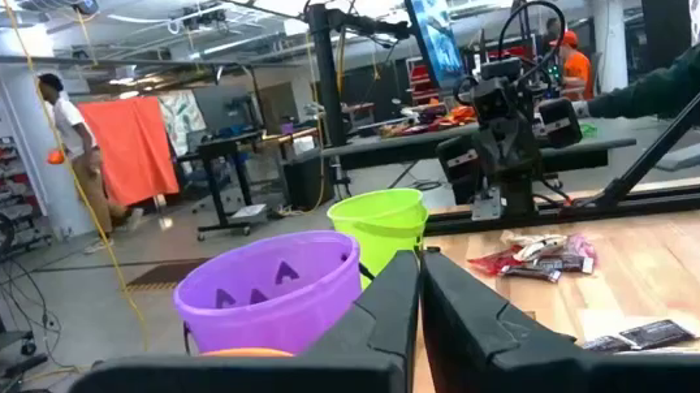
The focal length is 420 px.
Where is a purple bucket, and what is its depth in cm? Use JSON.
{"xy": [262, 309], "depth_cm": 30.7}
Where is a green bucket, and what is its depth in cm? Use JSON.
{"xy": [380, 216], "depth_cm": 56.4}
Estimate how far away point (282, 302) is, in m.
0.310
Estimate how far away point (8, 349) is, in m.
2.669
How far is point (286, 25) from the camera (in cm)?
552.7
